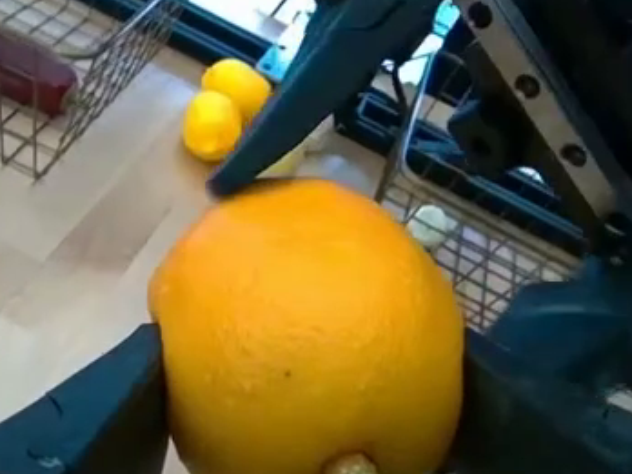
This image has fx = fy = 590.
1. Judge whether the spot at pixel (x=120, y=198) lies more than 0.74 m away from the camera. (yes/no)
No.
